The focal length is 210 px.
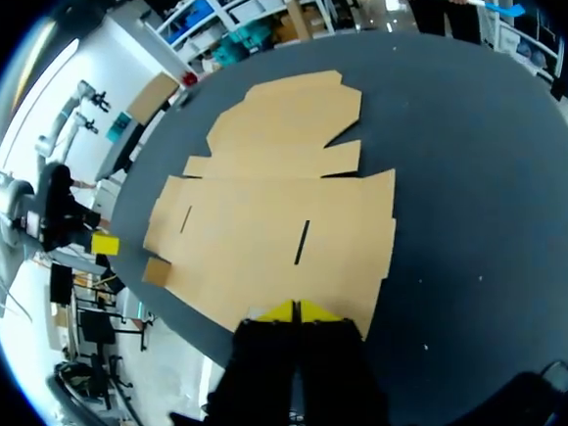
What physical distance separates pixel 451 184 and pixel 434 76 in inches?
7.95

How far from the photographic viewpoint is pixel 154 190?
15.42 inches

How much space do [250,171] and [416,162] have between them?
0.650 feet

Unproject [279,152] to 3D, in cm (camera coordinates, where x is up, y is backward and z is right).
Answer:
(7.7, -25.2, -0.6)

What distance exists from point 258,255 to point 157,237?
0.681 ft

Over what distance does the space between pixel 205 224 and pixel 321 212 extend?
0.158 m

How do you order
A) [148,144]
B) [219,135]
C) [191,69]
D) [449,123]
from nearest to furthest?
1. [449,123]
2. [219,135]
3. [148,144]
4. [191,69]

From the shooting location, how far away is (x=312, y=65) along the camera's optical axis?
0.323 meters

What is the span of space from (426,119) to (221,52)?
2.694 meters

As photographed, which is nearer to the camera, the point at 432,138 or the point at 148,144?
the point at 432,138

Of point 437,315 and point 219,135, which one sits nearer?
point 437,315

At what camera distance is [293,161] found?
23.6 centimetres

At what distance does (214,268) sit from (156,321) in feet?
5.603

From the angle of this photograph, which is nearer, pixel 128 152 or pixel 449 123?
pixel 449 123

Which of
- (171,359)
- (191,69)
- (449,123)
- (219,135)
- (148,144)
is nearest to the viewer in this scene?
(449,123)

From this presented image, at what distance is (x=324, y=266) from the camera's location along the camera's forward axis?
171 millimetres

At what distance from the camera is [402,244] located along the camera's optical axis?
0.149 meters

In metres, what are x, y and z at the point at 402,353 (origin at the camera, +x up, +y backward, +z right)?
(-0.110, -0.113, 0.092)

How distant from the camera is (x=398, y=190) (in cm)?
16.8

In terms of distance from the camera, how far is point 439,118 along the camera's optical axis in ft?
0.567

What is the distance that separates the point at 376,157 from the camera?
0.627ft

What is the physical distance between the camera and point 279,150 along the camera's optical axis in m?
0.253

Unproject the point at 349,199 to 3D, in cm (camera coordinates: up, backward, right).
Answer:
(1.3, -18.5, 6.1)
